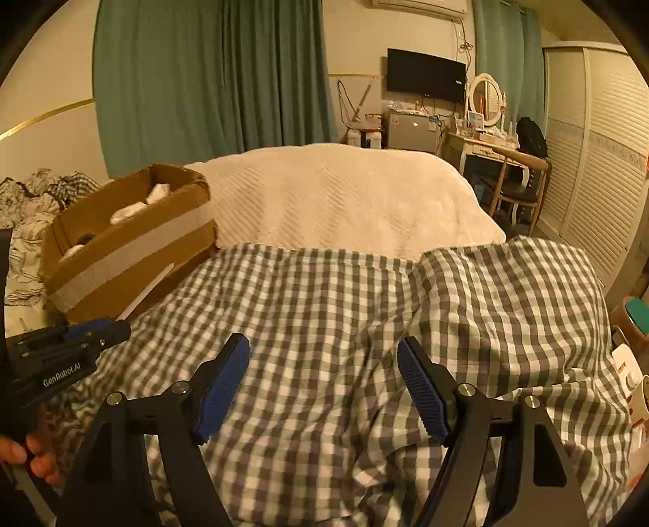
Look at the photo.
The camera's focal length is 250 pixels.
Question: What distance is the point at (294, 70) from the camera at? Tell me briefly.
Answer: 68.8 in, roughly.

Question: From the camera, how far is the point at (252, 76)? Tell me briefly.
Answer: I'd say 71.0 in.

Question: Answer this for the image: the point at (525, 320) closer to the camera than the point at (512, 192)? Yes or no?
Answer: yes

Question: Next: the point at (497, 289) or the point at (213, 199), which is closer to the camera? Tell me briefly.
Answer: The point at (497, 289).

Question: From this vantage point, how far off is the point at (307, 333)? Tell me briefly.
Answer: Somewhere near 10.2 in.

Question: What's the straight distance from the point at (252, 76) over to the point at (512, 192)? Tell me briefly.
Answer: Straight line: 97.5 in.

